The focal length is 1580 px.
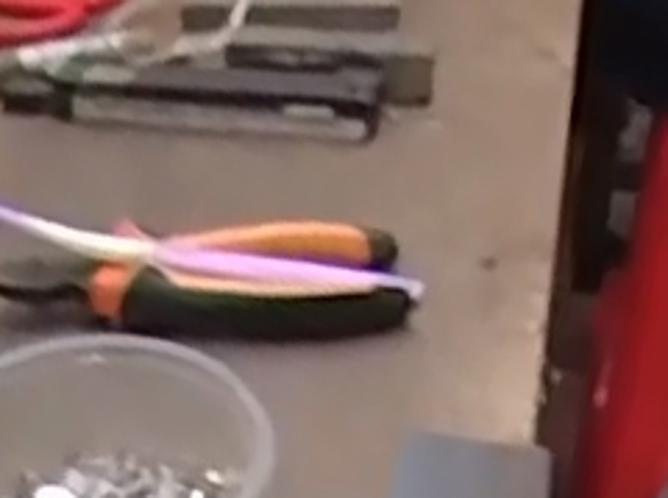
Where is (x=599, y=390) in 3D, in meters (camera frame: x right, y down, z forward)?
(0.240, 0.128, 1.454)

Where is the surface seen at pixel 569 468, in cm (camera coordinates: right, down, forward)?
(22.0, 20.6, 150.5)

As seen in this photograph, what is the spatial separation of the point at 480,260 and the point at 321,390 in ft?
0.345

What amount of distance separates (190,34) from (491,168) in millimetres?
164

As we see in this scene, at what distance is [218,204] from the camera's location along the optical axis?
720mm

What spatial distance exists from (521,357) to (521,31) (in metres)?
0.252

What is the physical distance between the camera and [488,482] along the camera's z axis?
49.8 centimetres

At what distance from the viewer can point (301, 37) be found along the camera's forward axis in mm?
738

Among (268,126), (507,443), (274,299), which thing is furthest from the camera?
(268,126)

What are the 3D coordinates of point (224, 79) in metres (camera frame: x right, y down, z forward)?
(-0.049, -0.076, 0.702)

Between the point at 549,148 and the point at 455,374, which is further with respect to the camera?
the point at 549,148

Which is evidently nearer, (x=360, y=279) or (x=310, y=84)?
(x=360, y=279)

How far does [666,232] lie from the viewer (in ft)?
4.373

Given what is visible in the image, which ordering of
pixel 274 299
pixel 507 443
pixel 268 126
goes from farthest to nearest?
1. pixel 268 126
2. pixel 274 299
3. pixel 507 443

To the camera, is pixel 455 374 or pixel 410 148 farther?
pixel 410 148

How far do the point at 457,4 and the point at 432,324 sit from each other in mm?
244

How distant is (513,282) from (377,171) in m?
0.114

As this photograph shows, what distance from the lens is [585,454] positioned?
58.85 inches

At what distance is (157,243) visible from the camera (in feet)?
1.902

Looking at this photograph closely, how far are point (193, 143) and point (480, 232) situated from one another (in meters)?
0.145

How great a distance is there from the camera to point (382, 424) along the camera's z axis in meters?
0.539

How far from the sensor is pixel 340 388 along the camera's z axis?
0.553 meters
